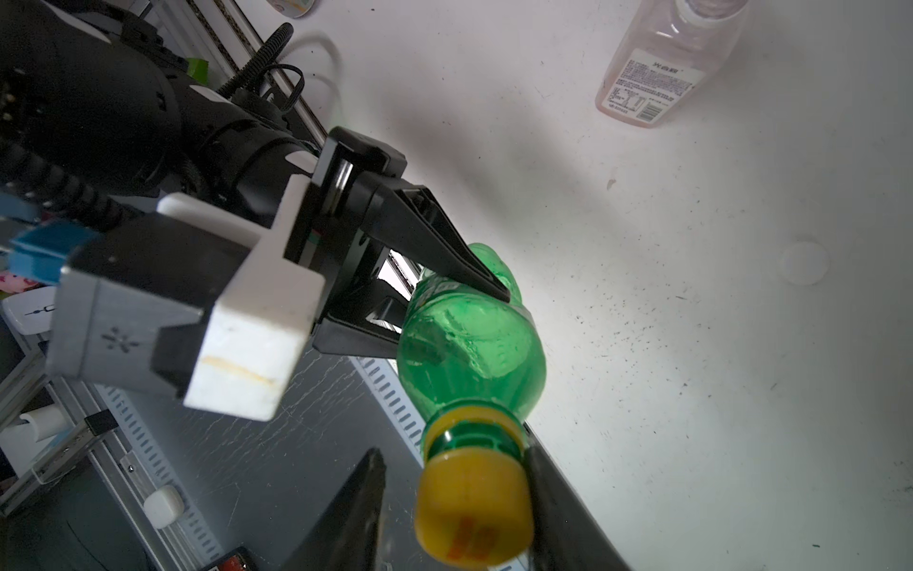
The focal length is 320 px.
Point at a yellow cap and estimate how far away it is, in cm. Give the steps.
Pixel: (473, 508)
Endpoints: (416, 507), (531, 507)
Size in pixels = 531 - 416 = 115 px
Actual size: about 2.8 cm
Distance from the camera = focal length * actual size / size in pixels = 320 * 2.8 / 115 = 7.8 cm
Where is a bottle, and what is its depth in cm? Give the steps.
Pixel: (676, 46)
Endpoints: (626, 31), (711, 75)
Size in pixels = sqrt((711 - 626)^2 + (75 - 31)^2) = 96 px
Actual size: about 6.5 cm
Distance from the camera = focal length * actual size / size in pixels = 320 * 6.5 / 96 = 21.7 cm
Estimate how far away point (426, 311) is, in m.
0.130
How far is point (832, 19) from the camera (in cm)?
28.9
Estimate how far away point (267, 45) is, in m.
0.305
